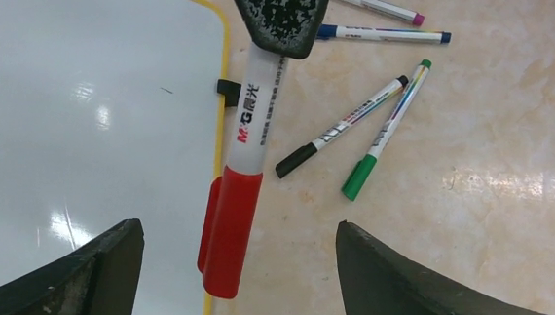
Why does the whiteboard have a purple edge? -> The whiteboard's edge is actually yellow, not purple.
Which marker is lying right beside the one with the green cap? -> The black-capped marker
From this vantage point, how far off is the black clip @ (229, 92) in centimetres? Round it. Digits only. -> 39
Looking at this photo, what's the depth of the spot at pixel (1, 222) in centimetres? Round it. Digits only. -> 27
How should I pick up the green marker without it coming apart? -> Grip it around the middle of its white barrel rather than pulling on the cap.
